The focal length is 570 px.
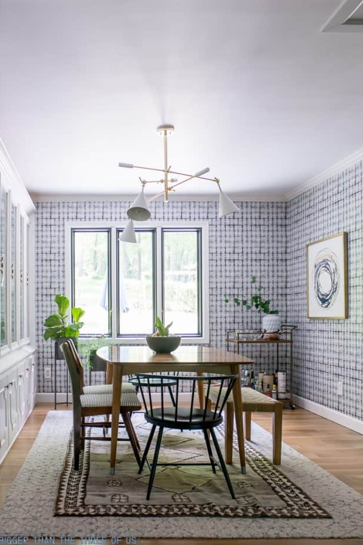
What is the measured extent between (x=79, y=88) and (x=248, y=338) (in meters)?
4.16

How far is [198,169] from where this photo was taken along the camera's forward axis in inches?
232

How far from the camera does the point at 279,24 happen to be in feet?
9.15

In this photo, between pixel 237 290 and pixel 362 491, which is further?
pixel 237 290

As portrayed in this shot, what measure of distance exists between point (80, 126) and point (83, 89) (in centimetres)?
76

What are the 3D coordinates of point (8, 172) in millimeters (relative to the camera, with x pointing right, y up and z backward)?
(-1441, 835, -4742)

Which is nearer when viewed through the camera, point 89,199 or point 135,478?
point 135,478

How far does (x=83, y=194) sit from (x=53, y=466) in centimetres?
383

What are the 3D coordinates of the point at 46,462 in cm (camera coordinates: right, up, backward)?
(-100, -141, -424)

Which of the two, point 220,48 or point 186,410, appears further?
point 186,410

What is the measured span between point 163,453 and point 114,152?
262cm

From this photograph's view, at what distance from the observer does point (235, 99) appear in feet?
12.6

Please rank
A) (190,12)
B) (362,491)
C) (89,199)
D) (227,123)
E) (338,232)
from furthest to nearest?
(89,199), (338,232), (227,123), (362,491), (190,12)

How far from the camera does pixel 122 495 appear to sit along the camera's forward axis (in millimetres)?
3435

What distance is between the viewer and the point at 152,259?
24.0ft

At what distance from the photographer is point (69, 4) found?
2550 millimetres

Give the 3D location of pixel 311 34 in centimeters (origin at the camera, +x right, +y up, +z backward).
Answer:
(66, 121, -288)

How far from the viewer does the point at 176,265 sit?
289 inches

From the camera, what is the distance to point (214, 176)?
242 inches

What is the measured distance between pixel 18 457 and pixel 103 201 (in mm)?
3657

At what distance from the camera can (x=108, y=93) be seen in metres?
3.67

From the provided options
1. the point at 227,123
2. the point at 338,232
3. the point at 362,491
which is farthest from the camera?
the point at 338,232

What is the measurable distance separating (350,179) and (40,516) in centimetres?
400
